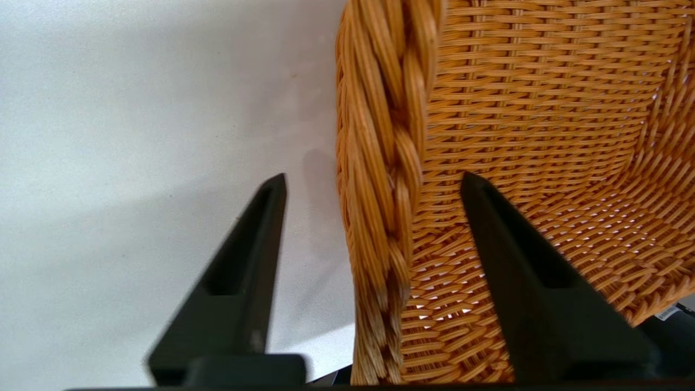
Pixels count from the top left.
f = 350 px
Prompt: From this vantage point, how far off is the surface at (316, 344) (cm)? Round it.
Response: 21

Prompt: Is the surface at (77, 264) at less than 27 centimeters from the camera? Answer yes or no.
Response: Yes

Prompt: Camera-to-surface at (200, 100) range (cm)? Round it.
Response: 12

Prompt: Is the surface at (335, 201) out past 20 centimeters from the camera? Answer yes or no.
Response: No

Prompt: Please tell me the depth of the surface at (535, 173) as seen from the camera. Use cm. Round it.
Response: 21

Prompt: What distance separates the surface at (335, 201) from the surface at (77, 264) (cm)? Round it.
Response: 10

